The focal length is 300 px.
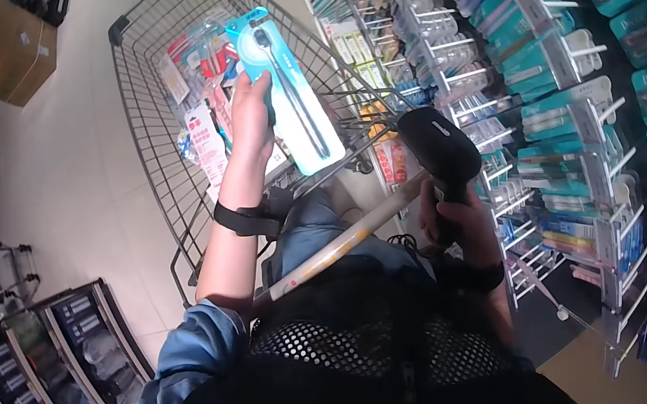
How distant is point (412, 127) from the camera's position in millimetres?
304

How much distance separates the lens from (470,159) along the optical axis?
0.274 meters

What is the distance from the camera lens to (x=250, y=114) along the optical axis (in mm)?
312

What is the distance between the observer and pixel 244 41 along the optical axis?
0.336m

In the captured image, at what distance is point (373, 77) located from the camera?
1.111m

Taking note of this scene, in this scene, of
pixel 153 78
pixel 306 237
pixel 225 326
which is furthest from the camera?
pixel 153 78

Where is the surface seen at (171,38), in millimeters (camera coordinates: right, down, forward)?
(-528, -533, 788)

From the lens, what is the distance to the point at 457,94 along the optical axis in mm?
575

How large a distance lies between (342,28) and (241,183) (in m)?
1.105

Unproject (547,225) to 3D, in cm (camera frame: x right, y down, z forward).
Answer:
(44.6, 5.7, 46.8)

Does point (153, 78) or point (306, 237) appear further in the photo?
point (153, 78)

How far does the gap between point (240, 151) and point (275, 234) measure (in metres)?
0.107

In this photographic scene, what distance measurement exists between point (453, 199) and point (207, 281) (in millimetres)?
307

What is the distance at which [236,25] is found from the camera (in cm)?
33.2

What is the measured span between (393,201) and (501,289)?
0.649 feet

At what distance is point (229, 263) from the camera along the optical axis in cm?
34.1

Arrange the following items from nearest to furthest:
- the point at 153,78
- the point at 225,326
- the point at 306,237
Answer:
the point at 225,326
the point at 306,237
the point at 153,78

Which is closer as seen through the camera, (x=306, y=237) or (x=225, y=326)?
(x=225, y=326)

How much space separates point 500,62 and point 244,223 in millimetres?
516

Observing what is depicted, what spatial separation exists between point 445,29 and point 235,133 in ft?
1.709

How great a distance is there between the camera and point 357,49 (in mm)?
1096

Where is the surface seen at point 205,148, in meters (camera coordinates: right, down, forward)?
(-0.304, -0.132, 0.709)
